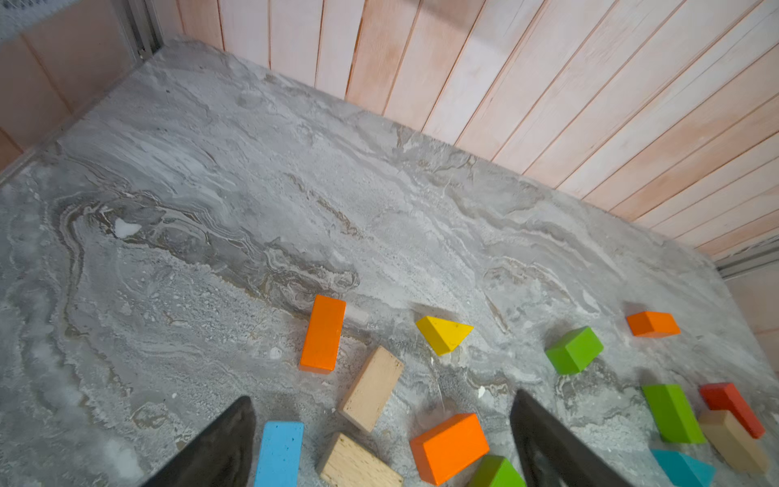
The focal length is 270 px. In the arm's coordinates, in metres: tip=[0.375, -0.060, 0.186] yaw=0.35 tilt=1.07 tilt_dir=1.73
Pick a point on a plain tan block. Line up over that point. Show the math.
Plain tan block: pixel (369, 394)
Spot straight below the gripper: (319, 422)
Error right in the image ≈ 0.036 m
Error up in the image ≈ 0.018 m
Image right, in the arm's axes = (cos(yaw), sin(yaw)) = (cos(0.35), sin(0.35)) = (0.939, 0.343)
Image up, in the arm's axes = (-sin(yaw), cos(yaw)) = (-0.343, 0.939)
Move = error right * image right + error up * image up = 0.036 * (0.939, 0.343) + 0.018 * (-0.343, 0.939) = (0.028, 0.029) m
Target = tip + move = (0.375, -0.060) + (0.028, 0.029) = (0.403, -0.031) m
Distance to move = sqrt(0.028^2 + 0.029^2) = 0.040 m
Lined up before the move (within 0.02 m)? 0.040 >= 0.02, so no
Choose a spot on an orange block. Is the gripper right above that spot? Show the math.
Orange block: pixel (452, 445)
Spot straight below the gripper: (319, 422)
Error right in the image ≈ 0.110 m
Error up in the image ≈ -0.017 m
Image right, in the arm's axes = (cos(yaw), sin(yaw)) = (cos(0.35), sin(0.35)) = (0.939, 0.343)
Image up, in the arm's axes = (-sin(yaw), cos(yaw)) = (-0.343, 0.939)
Move = error right * image right + error up * image up = 0.110 * (0.939, 0.343) + (-0.017) * (-0.343, 0.939) = (0.109, 0.022) m
Target = tip + move = (0.375, -0.060) + (0.109, 0.022) = (0.484, -0.038) m
Distance to move = sqrt(0.109^2 + 0.022^2) = 0.111 m
Lined up (within 0.02 m)? 0.111 >= 0.02, so no
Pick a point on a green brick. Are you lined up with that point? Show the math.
Green brick: pixel (672, 411)
Spot straight below the gripper: (319, 422)
Error right in the image ≈ 0.412 m
Error up in the image ≈ 0.011 m
Image right, in the arm's axes = (cos(yaw), sin(yaw)) = (cos(0.35), sin(0.35)) = (0.939, 0.343)
Image up, in the arm's axes = (-sin(yaw), cos(yaw)) = (-0.343, 0.939)
Move = error right * image right + error up * image up = 0.412 * (0.939, 0.343) + 0.011 * (-0.343, 0.939) = (0.383, 0.152) m
Target = tip + move = (0.375, -0.060) + (0.383, 0.152) = (0.758, 0.092) m
Distance to move = sqrt(0.383^2 + 0.152^2) = 0.412 m
Lined up (within 0.02 m)? 0.412 >= 0.02, so no
